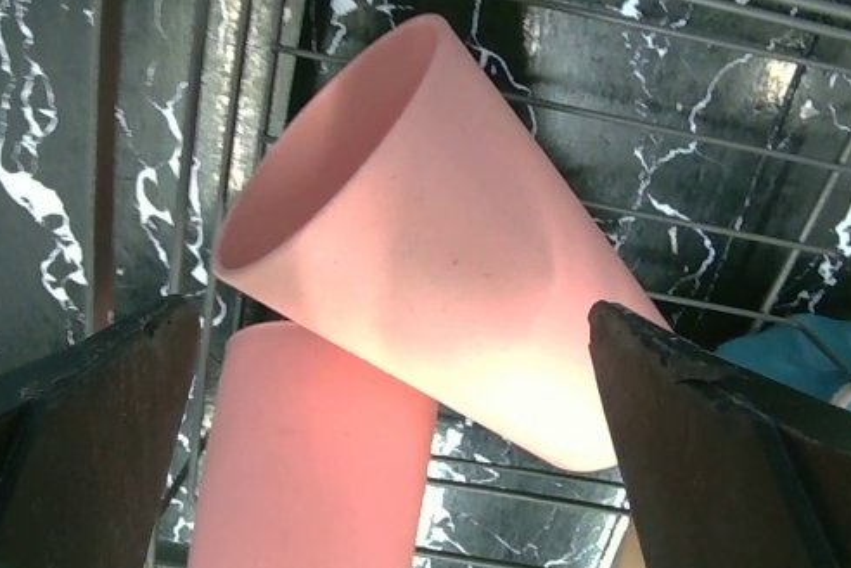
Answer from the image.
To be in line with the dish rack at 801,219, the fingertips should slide 15.3 cm to the right.
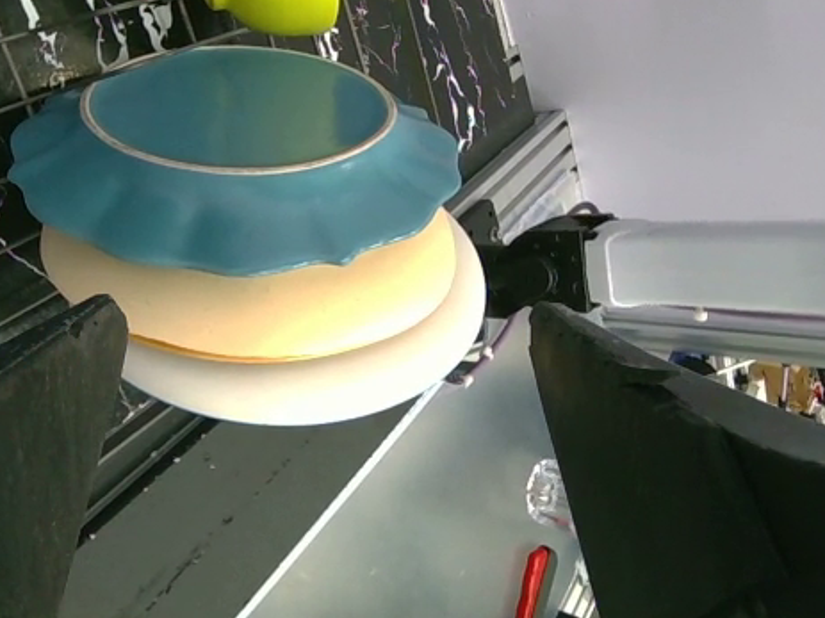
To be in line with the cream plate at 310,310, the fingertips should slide 1.0 cm to the left.
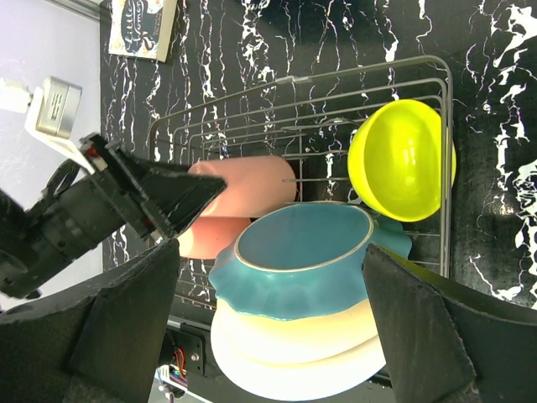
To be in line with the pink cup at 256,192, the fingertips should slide 1.6 cm to the left.
